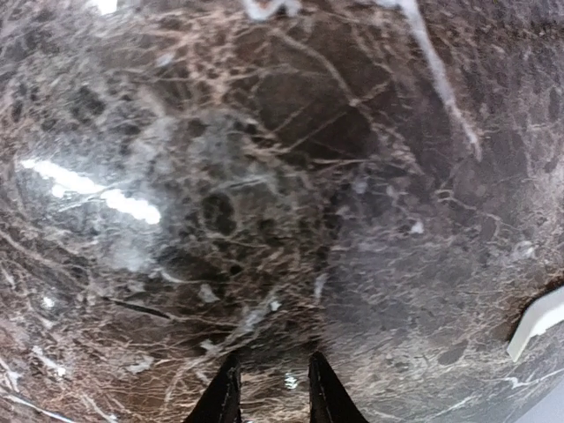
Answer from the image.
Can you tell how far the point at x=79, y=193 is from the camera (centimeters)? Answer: 6.3
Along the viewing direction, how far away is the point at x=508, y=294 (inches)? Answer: 3.8
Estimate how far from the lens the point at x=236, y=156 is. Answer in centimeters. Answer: 6.3
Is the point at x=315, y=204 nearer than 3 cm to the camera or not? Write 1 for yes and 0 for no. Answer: 0
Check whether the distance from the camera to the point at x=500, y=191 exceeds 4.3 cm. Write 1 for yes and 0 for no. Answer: 1
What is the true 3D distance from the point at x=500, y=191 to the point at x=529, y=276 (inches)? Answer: 2.2
